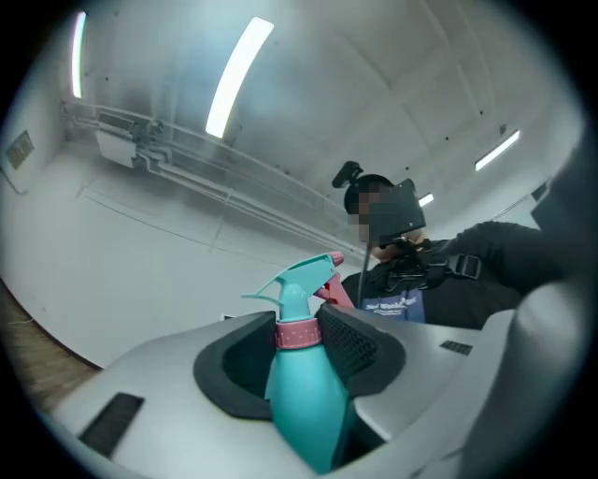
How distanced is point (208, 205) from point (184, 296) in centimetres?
169.0

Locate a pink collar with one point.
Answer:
(297,333)

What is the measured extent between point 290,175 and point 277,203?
735 mm

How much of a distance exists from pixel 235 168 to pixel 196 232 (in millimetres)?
1385

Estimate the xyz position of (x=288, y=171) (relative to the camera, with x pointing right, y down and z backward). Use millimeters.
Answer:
(-281, -1476, -3051)

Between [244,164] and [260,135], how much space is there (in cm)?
68.2

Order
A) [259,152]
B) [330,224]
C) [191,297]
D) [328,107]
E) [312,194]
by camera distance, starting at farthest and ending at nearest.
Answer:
[330,224] > [312,194] > [259,152] > [328,107] > [191,297]

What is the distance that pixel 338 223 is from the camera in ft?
13.536

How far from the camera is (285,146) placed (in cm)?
251.9

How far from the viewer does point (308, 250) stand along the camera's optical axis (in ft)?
11.704

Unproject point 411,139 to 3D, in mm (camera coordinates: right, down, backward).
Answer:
(2320, -2015, -2146)

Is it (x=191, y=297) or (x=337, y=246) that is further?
(x=337, y=246)

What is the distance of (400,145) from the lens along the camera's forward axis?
2303 mm

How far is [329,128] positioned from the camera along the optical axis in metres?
2.218

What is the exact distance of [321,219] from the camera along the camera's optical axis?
13.221ft

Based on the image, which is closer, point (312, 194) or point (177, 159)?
point (177, 159)

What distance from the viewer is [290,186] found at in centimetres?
327.0

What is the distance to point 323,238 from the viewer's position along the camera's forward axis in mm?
3359
